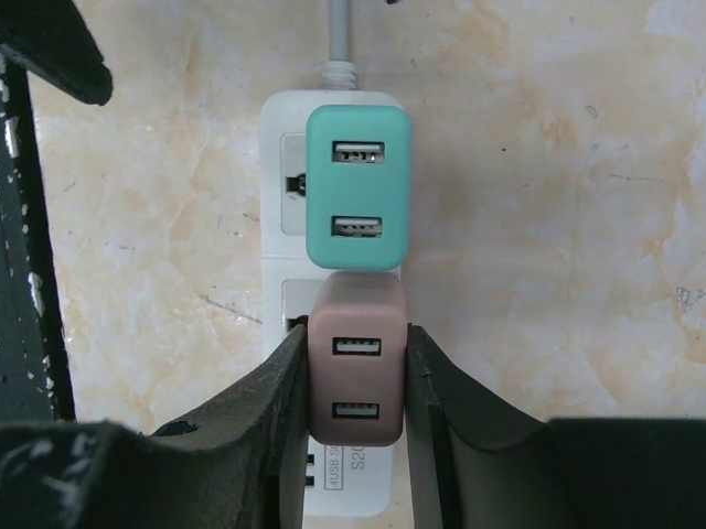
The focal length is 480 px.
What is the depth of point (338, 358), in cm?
12.1
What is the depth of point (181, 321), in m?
0.203
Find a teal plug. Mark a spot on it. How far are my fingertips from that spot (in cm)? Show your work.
Where the fingertips would meet: pixel (362, 333), depth: about 14.9 cm
Teal plug: pixel (356, 132), depth: about 11.4 cm
Forward = object depth - fingertip depth = 11.4 - 14.9 = -3.5 cm
Right of the fingertips: about 0.0 cm
Down from the fingertips: about -5.3 cm
Straight-line distance = sqrt(forward^2 + right^2 + down^2) = sqrt((-3.5)^2 + 0.0^2 + (-5.3)^2) = 6.4 cm
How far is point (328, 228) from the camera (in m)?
0.119
